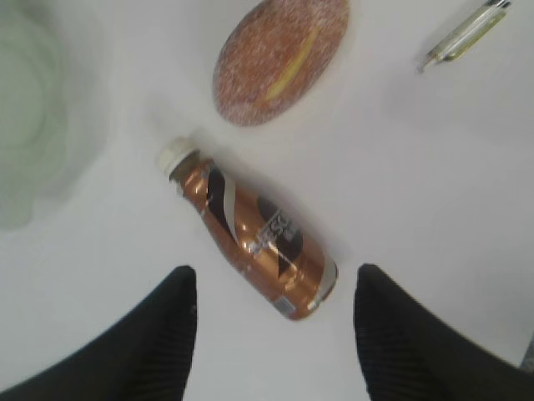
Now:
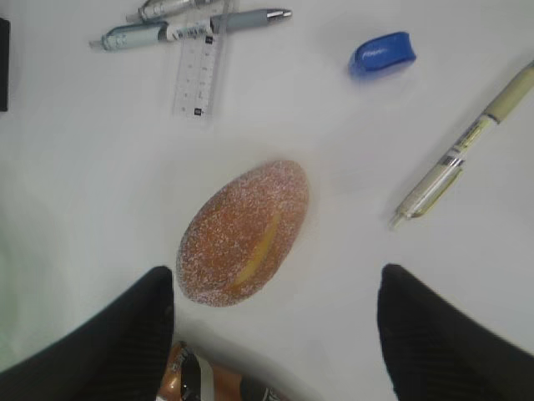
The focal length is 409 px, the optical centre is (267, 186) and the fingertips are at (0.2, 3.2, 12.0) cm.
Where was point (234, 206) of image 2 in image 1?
[275, 14]
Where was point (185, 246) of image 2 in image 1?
[224, 53]
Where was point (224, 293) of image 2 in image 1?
[253, 107]
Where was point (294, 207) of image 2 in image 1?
[332, 26]
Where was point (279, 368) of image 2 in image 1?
[292, 196]
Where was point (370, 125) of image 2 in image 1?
out of view
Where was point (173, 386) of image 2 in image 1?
[200, 188]
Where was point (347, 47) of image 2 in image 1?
out of view
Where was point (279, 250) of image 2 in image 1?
[311, 66]
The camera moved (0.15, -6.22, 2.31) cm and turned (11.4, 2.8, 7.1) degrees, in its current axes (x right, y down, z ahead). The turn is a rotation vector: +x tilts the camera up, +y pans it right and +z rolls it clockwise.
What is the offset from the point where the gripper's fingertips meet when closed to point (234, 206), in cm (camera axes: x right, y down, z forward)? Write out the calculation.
In image 1: (275, 14)
Lens distortion: small
Corrected for the turn = (275, 14) rotated by (-11.4, -2.8, -7.1) degrees = (240, 105)
Parallax in y = 105 - 206 = -101 px
Pixels from centre = 105 - 186 = -81 px
Depth = (focal length * move down - pixels from centre * move ahead) / parallax = (409 * (-6.22) - (-81) * 2.31) / (-101) = (-2543.98 - (-187.11)) / (-101) = -2356.87 / (-101) = 23.3 cm
Right of the camera = (x - centre x) * depth / focal length = (234 - 267) * 23.3 / 409 = -1.9 cm
Down from the camera = (y - centre y) * depth / focal length = (206 - 186) * 23.3 / 409 = 1.1 cm
Offset = (right, down, depth) - fingertips = (-1.9, 1.1, 23.3) - (0.2, 3.2, 12.0) = (-2.1, -2.1, 11.3) cm
Would closing now pinch that exact spot? no
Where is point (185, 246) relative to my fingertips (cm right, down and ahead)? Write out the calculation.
In image 1: (224, 53)
Lens distortion: small
Corrected for the turn = (224, 53) rotated by (-11.4, -2.8, -7.1) degrees = (195, 145)
Parallax in y = 145 - 246 = -101 px
Pixels from centre = 145 - 186 = -41 px
Depth = (focal length * move down - pixels from centre * move ahead) / parallax = (409 * (-6.22) - (-41) * 2.31) / (-101) = (-2543.98 - (-94.71)) / (-101) = -2449.27 / (-101) = 24.3 cm
Right of the camera = (x - centre x) * depth / focal length = (185 - 267) * 24.3 / 409 = -4.9 cm
Down from the camera = (y - centre y) * depth / focal length = (246 - 186) * 24.3 / 409 = 3.6 cm
Offset = (right, down, depth) - fingertips = (-4.9, 3.6, 24.3) - (0.2, 3.2, 12.0) = (-5.1, 0.4, 12.3) cm
Would closing now pinch that exact spot? no
